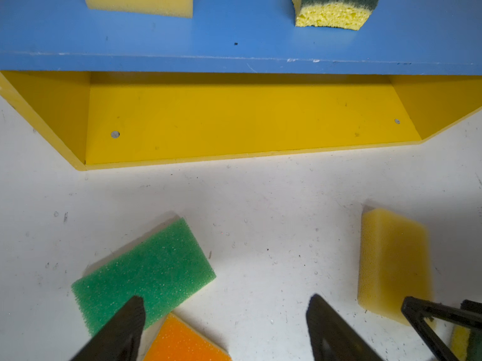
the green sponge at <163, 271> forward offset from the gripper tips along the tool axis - 8.6cm
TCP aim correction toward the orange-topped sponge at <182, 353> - left 3.5cm; down 11.8cm
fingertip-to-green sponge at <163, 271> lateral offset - left 5.6cm
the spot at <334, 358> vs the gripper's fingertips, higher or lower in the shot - lower
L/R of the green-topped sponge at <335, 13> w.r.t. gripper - right
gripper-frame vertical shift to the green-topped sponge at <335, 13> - up 12.5cm
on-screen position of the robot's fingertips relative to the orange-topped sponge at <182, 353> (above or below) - above
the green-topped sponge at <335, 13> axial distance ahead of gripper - 14.4cm
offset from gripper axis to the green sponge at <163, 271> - left 5.6cm; down 7.4cm
